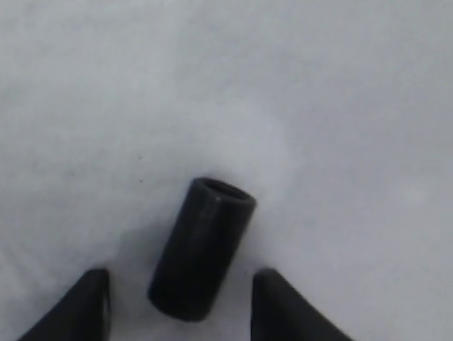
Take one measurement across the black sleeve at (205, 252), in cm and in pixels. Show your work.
True size ≈ 1.8 cm
Opposite edges: (169, 237), (230, 263)
Size in the image = √((230 − 169)² + (263 − 237)²) = 66 px
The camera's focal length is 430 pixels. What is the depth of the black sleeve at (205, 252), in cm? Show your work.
Depth = focal length × true size / size in the image = 430 × 1.8 / 66 = 11.7 cm
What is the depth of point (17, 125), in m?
0.114
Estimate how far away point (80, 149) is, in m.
0.119
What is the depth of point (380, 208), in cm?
14.0
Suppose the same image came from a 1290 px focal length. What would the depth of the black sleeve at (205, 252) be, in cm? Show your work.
Depth = focal length × true size / size in the image = 1290 × 1.8 / 66 = 35.2 cm
